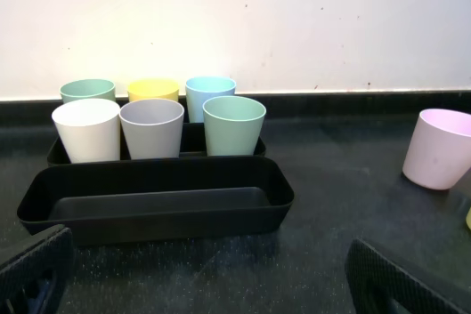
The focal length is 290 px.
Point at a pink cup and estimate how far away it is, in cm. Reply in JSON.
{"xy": [446, 148], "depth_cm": 33.0}
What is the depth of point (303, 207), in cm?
32.7
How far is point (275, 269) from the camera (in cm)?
25.8
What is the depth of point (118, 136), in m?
0.344
